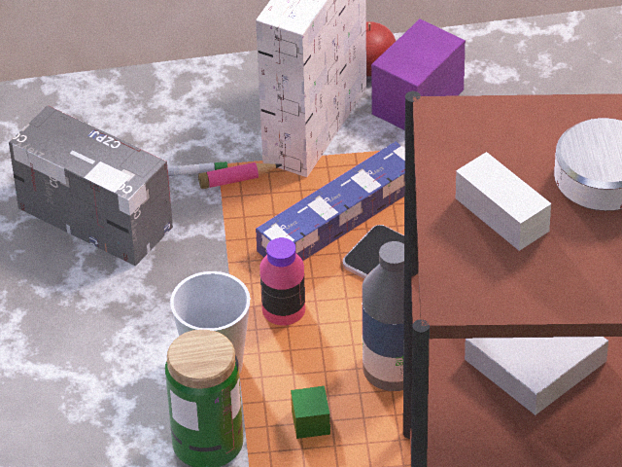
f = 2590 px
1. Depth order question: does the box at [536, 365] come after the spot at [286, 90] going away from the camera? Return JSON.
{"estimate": false}
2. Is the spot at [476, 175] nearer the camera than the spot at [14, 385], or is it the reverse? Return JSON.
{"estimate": "spot at [476, 175]"}
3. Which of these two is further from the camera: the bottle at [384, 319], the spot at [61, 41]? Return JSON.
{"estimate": "spot at [61, 41]"}
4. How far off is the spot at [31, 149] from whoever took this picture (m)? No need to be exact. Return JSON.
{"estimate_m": 2.8}
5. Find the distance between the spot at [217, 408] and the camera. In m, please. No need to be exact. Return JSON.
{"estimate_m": 2.5}
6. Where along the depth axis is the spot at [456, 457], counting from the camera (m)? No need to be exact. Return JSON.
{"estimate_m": 2.3}
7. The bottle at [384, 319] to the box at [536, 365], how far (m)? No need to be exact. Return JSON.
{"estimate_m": 0.3}
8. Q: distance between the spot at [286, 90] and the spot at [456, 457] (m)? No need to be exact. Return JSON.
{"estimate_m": 0.6}
